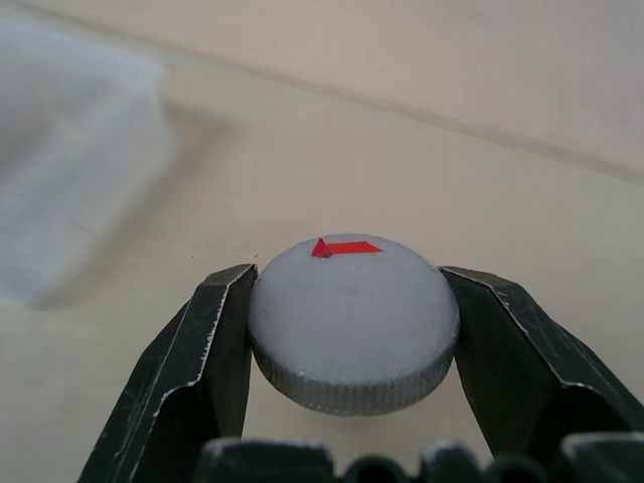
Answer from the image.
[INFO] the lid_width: 44 millimetres
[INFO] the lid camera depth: 79 millimetres
